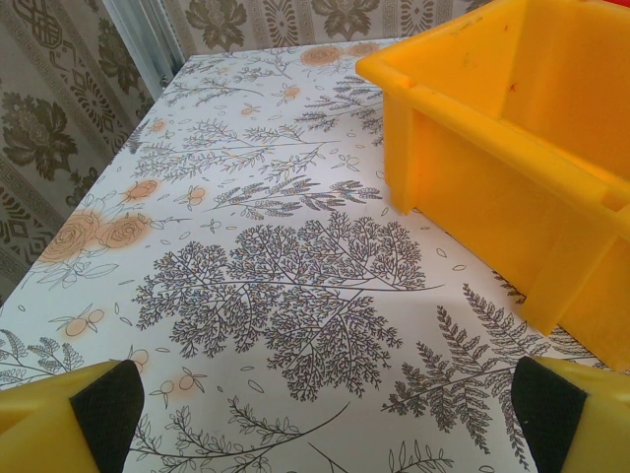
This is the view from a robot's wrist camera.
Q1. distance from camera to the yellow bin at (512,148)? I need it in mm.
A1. I'd estimate 127 mm.

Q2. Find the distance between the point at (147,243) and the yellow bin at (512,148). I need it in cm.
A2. My estimate is 20.6 cm.

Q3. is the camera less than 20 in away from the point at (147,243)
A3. yes

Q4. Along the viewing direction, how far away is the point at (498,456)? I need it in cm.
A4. I'd estimate 13.8 cm.

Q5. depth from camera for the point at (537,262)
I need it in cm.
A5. Maybe 15.3 cm.

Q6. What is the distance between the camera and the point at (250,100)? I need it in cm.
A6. Its depth is about 33.1 cm.

